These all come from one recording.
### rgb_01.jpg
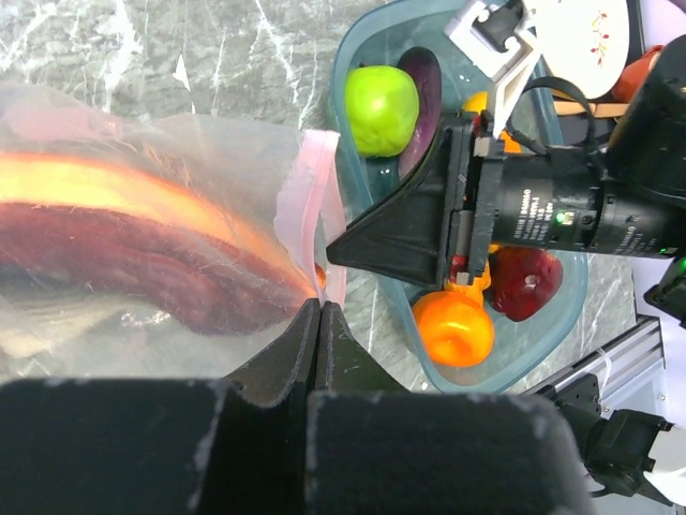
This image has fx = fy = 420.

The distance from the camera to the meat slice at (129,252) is 40 cm.
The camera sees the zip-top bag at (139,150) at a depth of 42 cm.
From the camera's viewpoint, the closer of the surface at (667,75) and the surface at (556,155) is the surface at (667,75).
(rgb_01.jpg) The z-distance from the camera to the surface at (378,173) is 42 cm.
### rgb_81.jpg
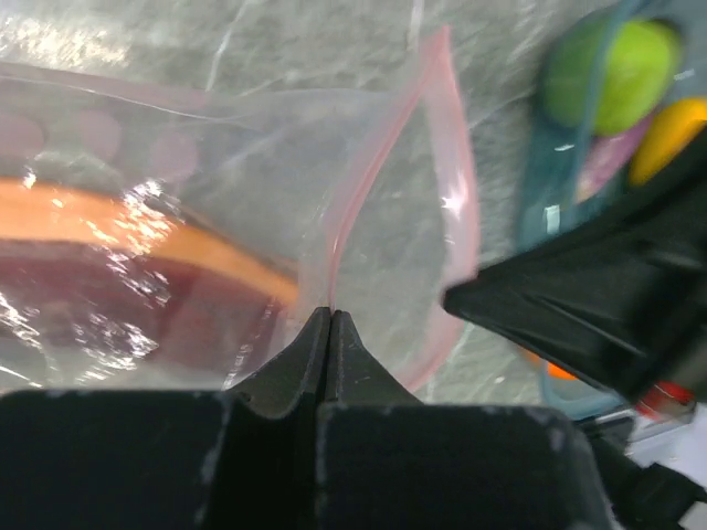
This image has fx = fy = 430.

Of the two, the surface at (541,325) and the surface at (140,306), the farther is the surface at (140,306).
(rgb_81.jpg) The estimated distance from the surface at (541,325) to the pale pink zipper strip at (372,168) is 17 cm.
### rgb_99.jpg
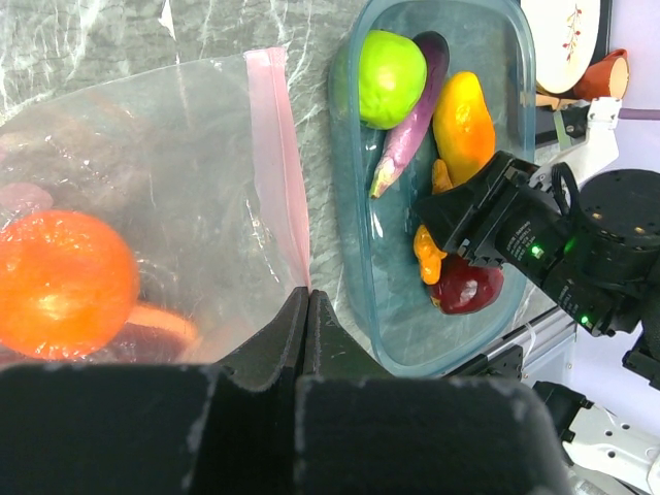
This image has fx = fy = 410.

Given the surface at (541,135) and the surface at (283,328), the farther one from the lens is the surface at (541,135).
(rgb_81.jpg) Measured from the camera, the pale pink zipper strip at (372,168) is 31 cm away.
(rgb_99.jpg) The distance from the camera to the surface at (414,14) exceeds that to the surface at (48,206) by 14 cm.
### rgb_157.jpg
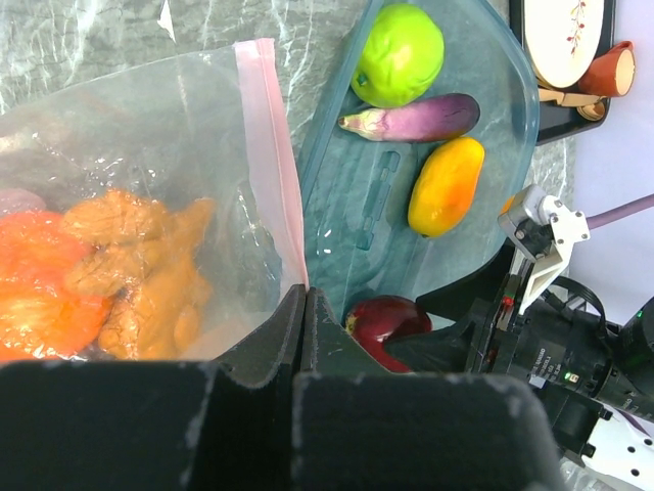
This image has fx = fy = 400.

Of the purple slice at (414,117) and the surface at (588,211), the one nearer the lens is the purple slice at (414,117).
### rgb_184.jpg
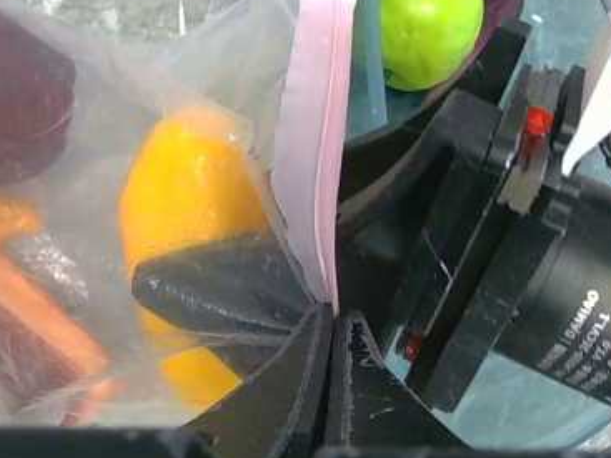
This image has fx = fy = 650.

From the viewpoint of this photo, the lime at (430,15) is 36 cm away.
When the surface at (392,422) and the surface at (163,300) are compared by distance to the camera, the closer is the surface at (392,422).
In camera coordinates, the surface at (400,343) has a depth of 16 cm.
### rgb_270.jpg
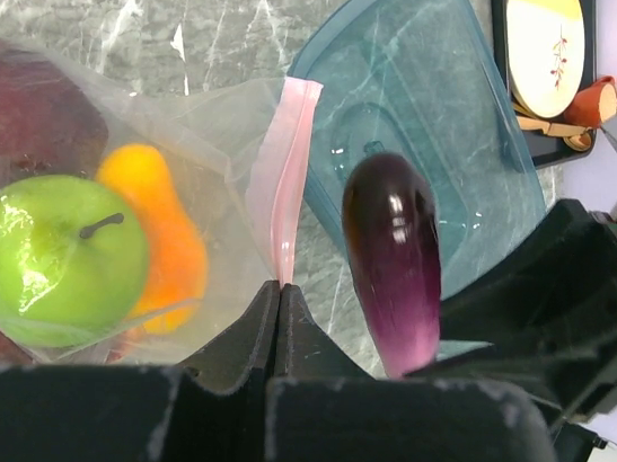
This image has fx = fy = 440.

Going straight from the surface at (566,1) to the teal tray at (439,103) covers 30 cm.
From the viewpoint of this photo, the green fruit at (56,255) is 20 cm away.
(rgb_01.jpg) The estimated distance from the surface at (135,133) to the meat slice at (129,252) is 11 cm.
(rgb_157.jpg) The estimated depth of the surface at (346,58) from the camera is 27 cm.
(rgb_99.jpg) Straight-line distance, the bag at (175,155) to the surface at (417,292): 32 cm.
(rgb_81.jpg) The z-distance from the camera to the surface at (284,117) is 27 cm.
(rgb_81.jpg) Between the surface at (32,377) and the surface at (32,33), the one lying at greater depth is the surface at (32,377).
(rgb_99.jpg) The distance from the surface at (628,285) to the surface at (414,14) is 33 cm.
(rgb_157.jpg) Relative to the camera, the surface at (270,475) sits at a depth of 7 cm.
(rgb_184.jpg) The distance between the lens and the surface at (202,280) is 19 cm.
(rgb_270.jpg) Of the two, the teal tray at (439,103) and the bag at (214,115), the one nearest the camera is the bag.
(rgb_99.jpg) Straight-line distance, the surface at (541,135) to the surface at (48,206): 60 cm.
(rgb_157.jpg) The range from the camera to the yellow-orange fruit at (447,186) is 41 cm.
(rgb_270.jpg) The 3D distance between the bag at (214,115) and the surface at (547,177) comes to 53 cm.
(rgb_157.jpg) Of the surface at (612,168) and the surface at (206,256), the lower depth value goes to the surface at (206,256).
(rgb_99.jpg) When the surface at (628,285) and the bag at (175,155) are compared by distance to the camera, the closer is the surface at (628,285).
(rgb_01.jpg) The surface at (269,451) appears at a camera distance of 5 cm.
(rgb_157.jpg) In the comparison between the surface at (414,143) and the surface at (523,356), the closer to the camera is the surface at (523,356).
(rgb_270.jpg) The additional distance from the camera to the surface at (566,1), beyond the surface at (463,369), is 41 cm.
